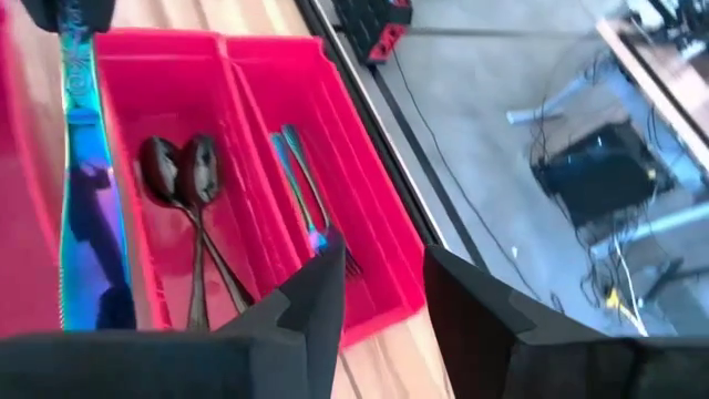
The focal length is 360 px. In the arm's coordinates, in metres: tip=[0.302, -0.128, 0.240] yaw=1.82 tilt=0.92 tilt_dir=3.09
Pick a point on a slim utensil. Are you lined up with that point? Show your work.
Slim utensil: at (94, 267)
Spot straight below the gripper: (260, 348)
Offset right in the image: about -0.091 m
Offset up in the image: about 0.005 m
Image right, in the arm's axes = (cos(yaw), sin(yaw)) = (cos(1.82), sin(1.82)) = (-0.247, 0.969)
Image up, in the arm's axes = (-sin(yaw), cos(yaw)) = (-0.969, -0.247)
Move = offset right * image right + offset up * image up = -0.091 * (-0.247, 0.969) + 0.005 * (-0.969, -0.247) = (0.018, -0.089) m
Target = tip + move = (0.302, -0.128) + (0.018, -0.089) = (0.320, -0.217) m
Distance to move = sqrt(0.018^2 + (-0.089)^2) = 0.091 m
Lined up (within 0.02 m)? 0.091 >= 0.02, so no
